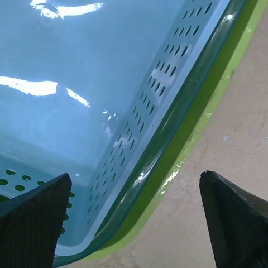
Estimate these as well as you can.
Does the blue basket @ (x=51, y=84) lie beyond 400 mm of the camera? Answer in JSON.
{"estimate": false}

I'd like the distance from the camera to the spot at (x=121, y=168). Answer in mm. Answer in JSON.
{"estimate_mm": 184}

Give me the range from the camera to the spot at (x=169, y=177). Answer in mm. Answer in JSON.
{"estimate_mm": 203}

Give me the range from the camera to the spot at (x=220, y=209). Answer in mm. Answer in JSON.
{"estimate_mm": 107}

